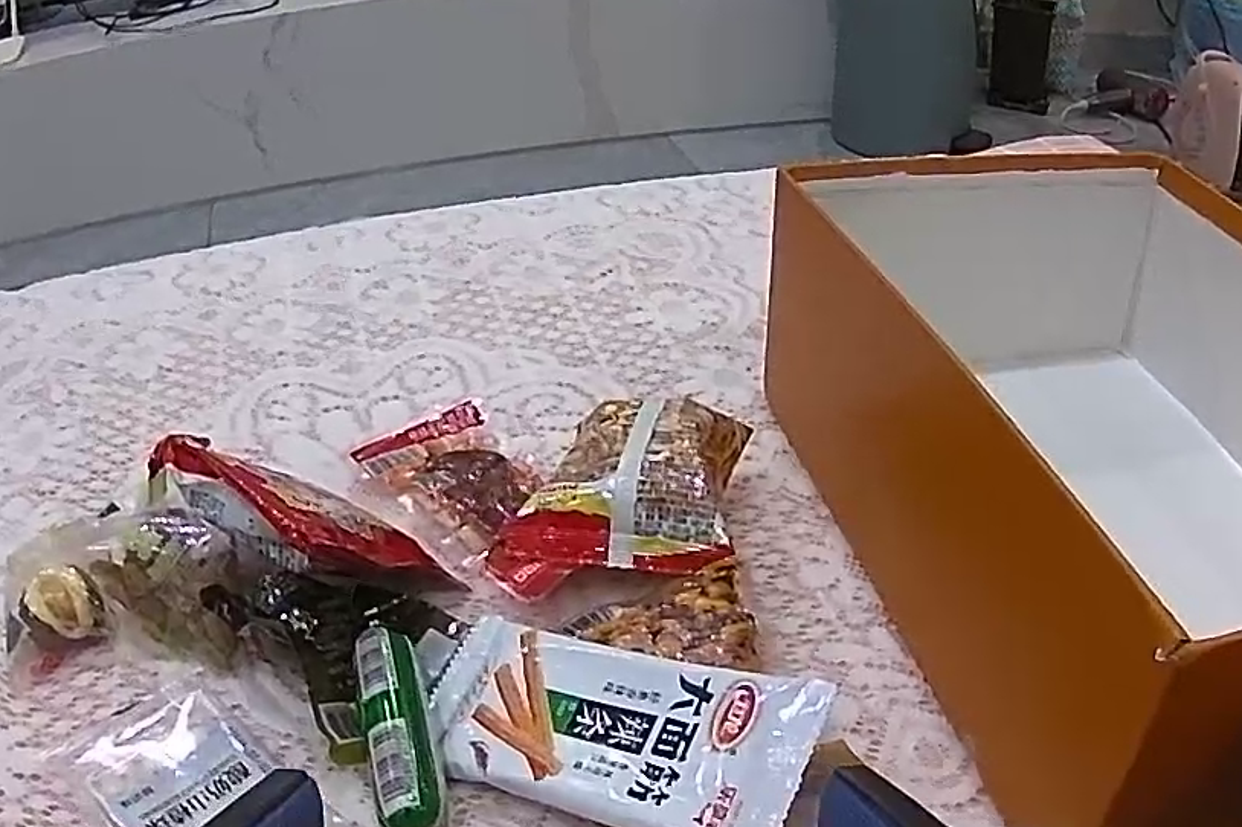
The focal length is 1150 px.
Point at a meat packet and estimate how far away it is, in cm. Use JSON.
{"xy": [687, 756], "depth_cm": 33.3}
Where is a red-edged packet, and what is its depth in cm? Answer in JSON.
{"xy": [272, 514], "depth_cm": 38.7}
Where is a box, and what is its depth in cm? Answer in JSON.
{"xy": [1145, 481], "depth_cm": 47.5}
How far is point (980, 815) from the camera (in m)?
0.34
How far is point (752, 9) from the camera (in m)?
1.78
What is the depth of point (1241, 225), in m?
0.44
